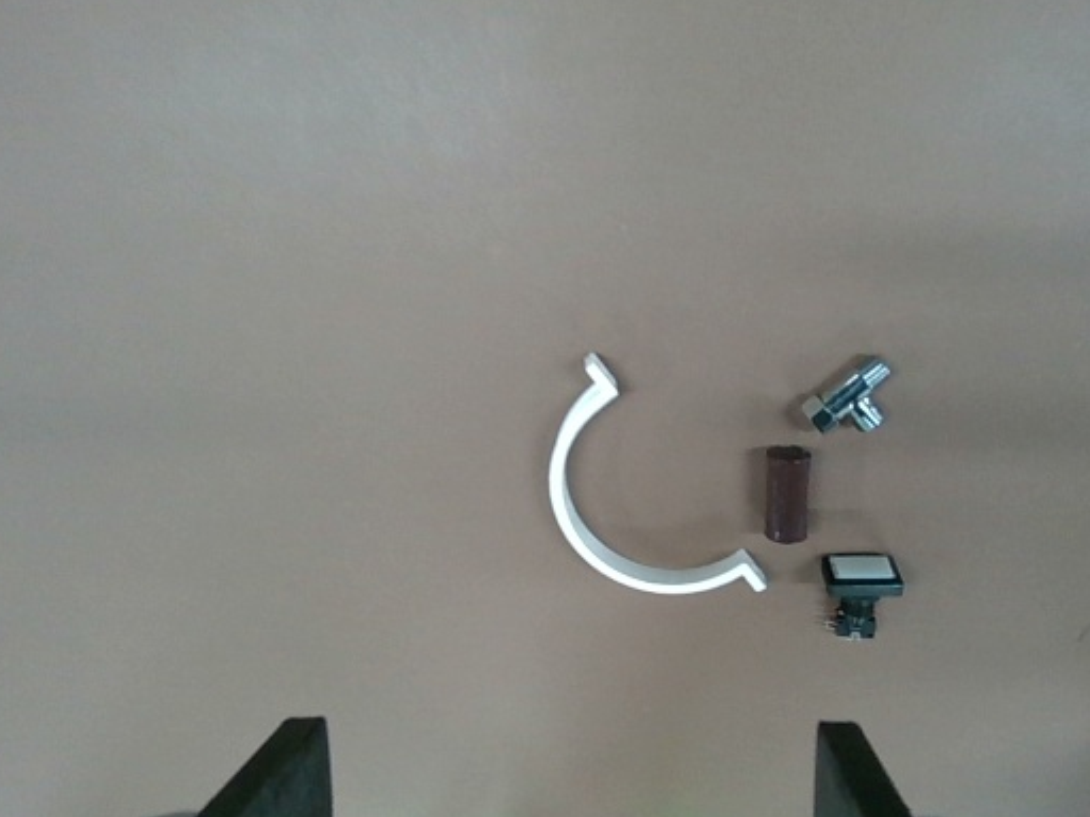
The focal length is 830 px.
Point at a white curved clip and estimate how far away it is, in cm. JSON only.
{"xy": [639, 575], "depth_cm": 58.0}
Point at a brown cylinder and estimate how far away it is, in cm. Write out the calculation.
Pixel: (784, 462)
Opposite edges: (785, 543), (789, 445)
Span in the image = sqrt((789 - 785)^2 + (543 - 445)^2) = 98 px
Real span: about 6.6 cm
Depth = focal length * real span / span in the image = 830 * 6.6 / 98 = 55.9 cm
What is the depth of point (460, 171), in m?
0.508
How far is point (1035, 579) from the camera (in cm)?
58.5
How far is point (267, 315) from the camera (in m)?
0.546
